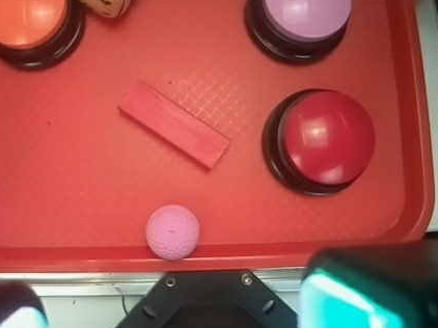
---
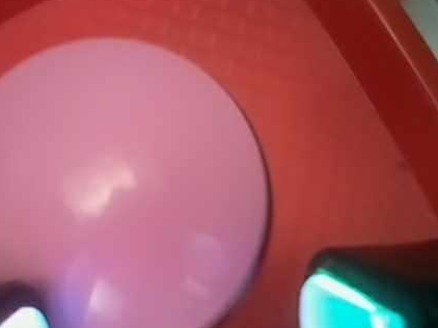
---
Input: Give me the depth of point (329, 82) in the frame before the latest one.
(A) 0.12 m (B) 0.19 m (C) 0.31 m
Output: (C)
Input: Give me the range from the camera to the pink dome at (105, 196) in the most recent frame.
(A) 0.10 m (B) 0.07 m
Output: (B)
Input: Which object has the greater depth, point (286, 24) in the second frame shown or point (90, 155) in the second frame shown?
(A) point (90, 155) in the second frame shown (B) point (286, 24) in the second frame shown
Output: (B)
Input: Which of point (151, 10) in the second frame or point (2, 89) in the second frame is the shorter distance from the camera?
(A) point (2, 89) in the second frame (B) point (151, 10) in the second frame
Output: (A)
